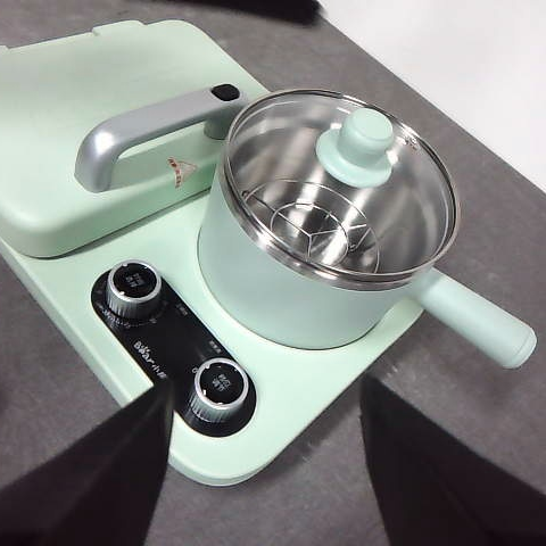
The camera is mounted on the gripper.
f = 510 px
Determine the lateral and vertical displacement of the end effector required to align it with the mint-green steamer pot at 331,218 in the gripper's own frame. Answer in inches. 1.9 in to the right / 1.2 in down.
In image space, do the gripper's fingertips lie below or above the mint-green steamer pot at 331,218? Below.
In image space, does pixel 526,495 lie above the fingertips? No.
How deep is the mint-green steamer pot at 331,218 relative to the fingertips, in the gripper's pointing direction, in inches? 10.5 in.
